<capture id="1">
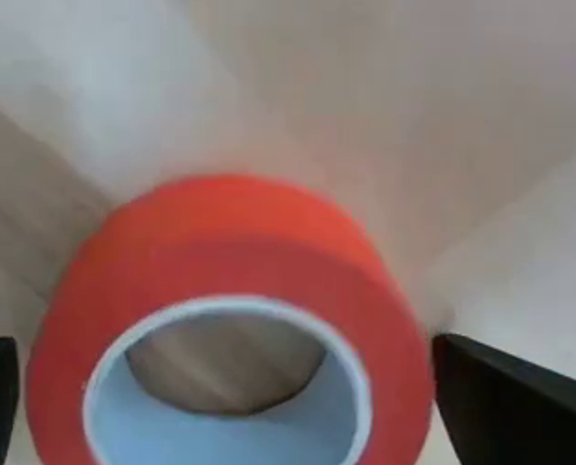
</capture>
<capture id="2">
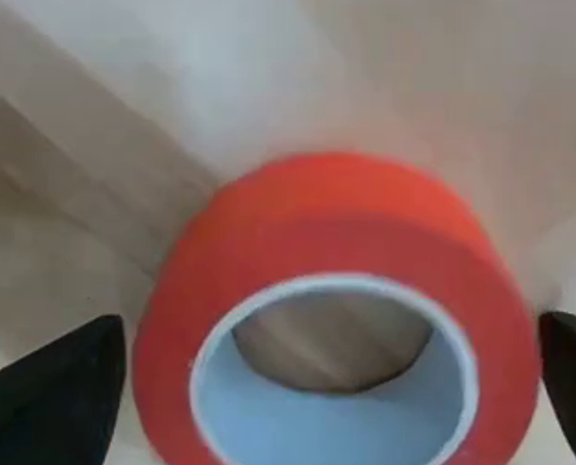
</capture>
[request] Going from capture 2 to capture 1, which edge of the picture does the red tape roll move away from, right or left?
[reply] right
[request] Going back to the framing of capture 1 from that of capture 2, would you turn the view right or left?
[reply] right
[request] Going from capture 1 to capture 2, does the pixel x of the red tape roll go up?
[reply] yes
